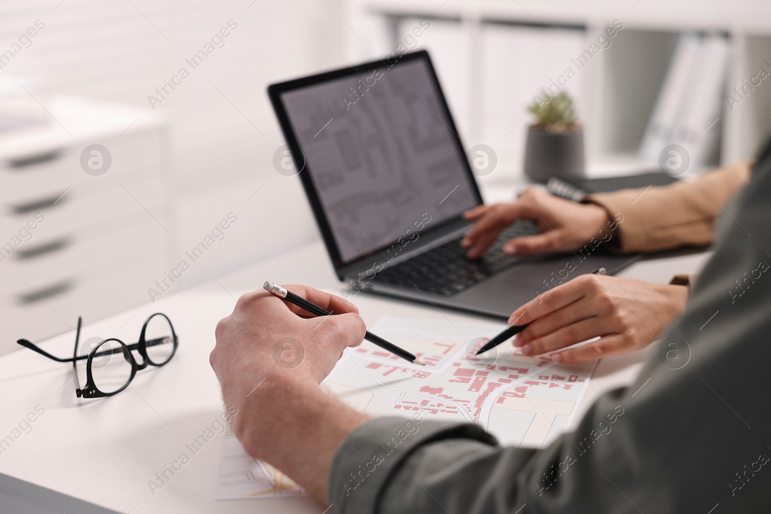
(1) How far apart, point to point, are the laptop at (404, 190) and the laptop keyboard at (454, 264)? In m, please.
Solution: ~0.103 m.
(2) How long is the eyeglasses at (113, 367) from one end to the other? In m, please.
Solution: ~0.130 m.
